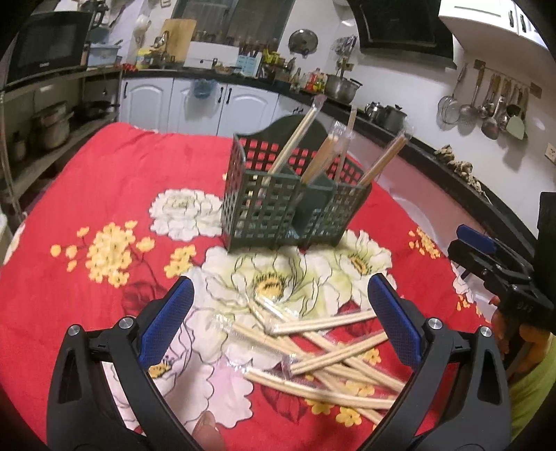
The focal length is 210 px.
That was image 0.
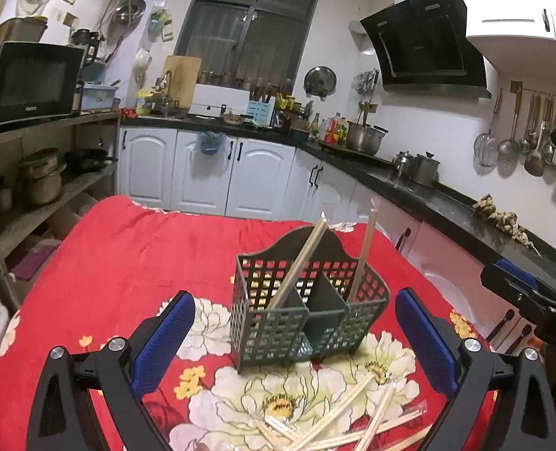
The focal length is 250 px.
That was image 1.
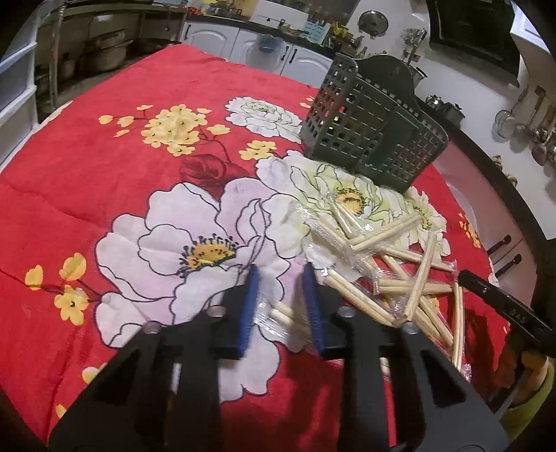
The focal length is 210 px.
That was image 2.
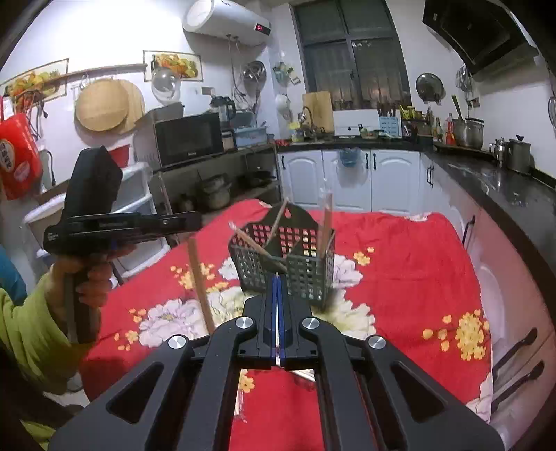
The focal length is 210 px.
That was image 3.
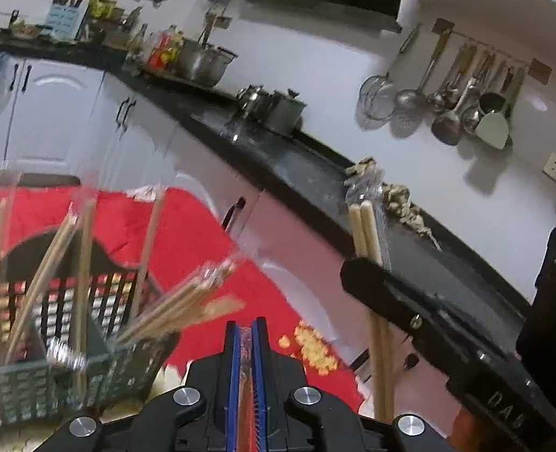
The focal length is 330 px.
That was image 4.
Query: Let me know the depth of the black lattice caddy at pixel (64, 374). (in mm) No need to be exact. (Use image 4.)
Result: 183 mm
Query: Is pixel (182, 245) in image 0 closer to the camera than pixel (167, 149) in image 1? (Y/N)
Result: Y
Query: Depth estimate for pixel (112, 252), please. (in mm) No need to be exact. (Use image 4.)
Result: 439 mm
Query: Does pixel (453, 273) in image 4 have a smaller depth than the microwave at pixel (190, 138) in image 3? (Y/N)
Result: Y
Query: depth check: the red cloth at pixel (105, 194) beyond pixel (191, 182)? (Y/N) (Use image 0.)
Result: N
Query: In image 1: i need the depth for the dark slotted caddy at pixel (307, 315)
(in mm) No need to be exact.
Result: 235 mm
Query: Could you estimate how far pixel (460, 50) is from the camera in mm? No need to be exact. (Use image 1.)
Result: 700 mm
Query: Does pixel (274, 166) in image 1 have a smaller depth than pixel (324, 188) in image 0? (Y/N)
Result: N
